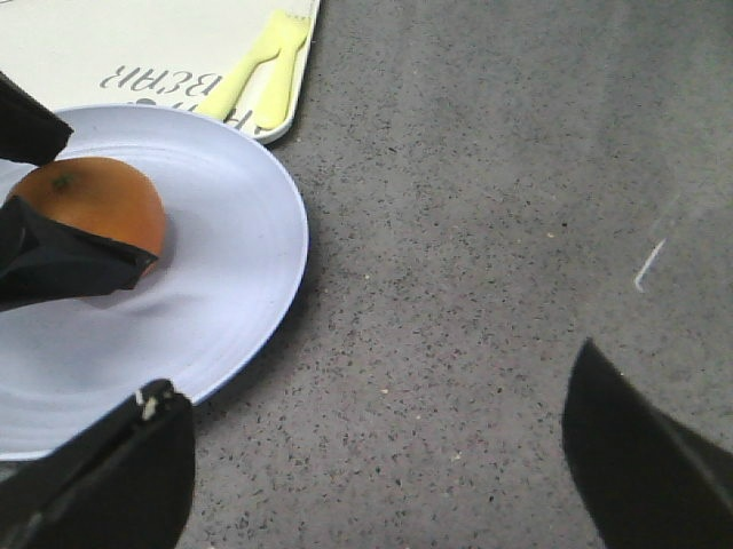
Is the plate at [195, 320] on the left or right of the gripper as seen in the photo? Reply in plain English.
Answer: The side of the gripper that the plate at [195, 320] is on is the left.
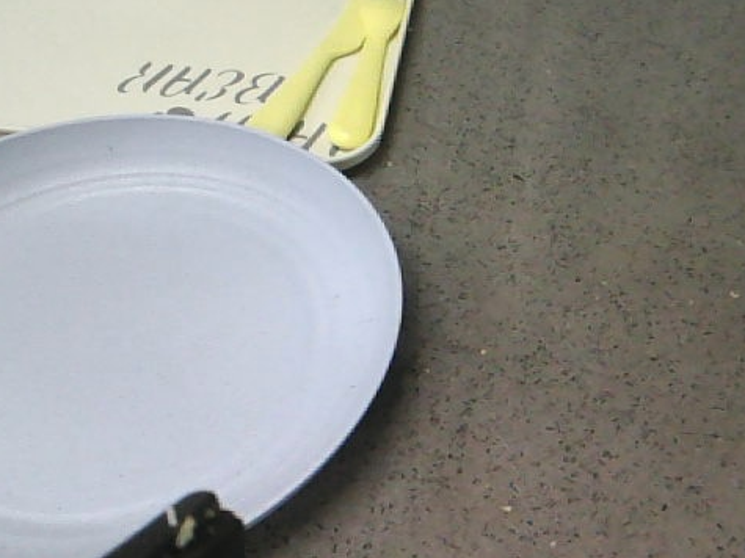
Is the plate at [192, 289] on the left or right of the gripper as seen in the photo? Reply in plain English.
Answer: The side of the gripper that the plate is on is the left.
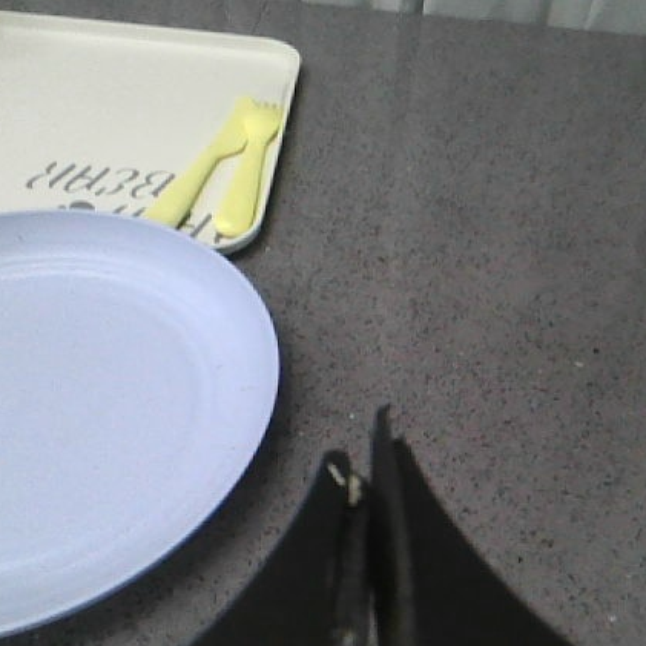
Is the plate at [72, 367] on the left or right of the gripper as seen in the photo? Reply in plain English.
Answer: The side of the gripper that the plate at [72, 367] is on is the left.
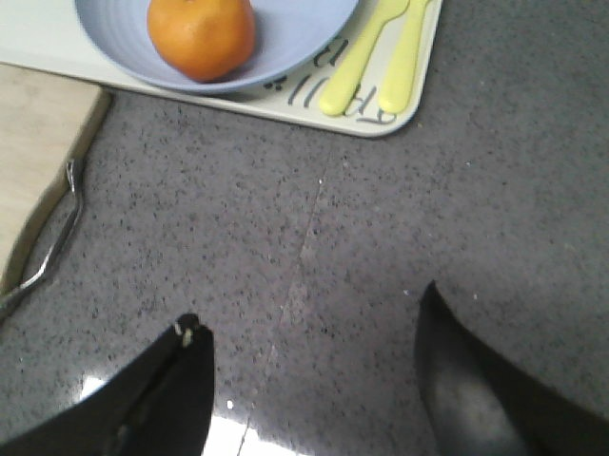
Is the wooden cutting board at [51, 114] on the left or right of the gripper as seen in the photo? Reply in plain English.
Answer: The side of the gripper that the wooden cutting board is on is the left.
